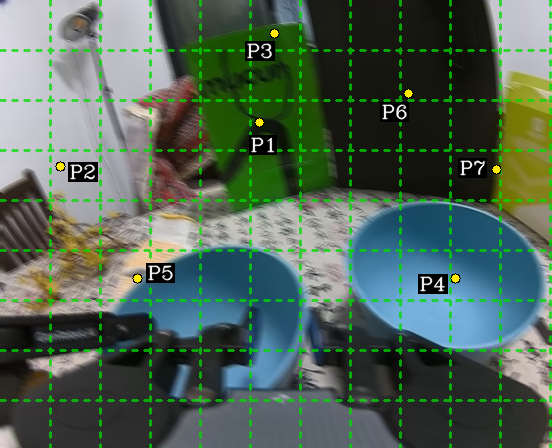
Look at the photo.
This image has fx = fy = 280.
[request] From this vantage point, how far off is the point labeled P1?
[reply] About 38.3 cm
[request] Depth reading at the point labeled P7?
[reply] About 28.9 cm
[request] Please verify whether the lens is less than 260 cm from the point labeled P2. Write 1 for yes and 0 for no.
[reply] 1
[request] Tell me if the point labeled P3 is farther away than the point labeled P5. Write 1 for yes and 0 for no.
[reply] 1
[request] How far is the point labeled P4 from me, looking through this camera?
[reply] About 21.1 cm
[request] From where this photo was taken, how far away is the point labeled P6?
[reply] About 30.9 cm
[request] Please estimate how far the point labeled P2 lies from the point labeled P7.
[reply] About 167.2 cm
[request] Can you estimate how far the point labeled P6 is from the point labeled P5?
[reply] About 40.5 cm
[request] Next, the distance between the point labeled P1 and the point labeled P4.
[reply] About 32.2 cm
